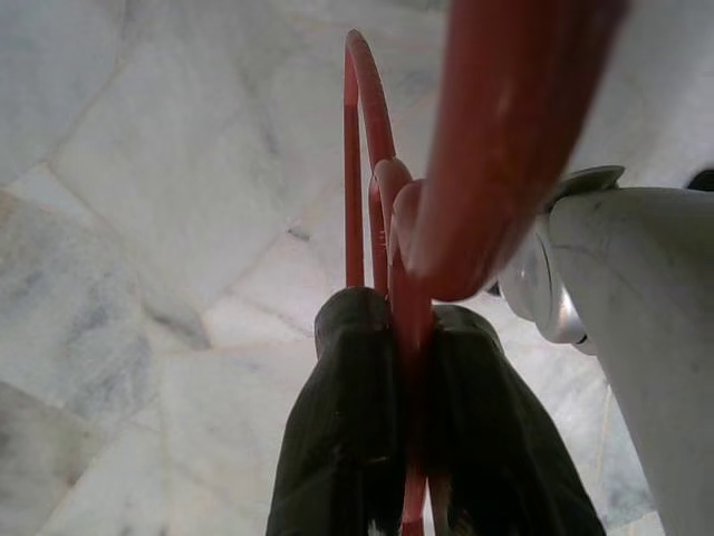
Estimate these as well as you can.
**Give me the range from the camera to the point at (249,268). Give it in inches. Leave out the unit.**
26.3

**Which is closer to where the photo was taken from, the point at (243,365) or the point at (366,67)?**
point at (366,67)

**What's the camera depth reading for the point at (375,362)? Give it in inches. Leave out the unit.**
2.7

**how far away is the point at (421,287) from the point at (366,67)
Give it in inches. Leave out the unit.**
3.7

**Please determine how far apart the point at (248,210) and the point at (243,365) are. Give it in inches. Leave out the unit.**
9.8

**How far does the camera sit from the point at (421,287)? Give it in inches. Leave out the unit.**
3.0

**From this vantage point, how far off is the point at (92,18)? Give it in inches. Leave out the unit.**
24.4

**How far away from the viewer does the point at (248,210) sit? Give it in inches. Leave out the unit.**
25.5

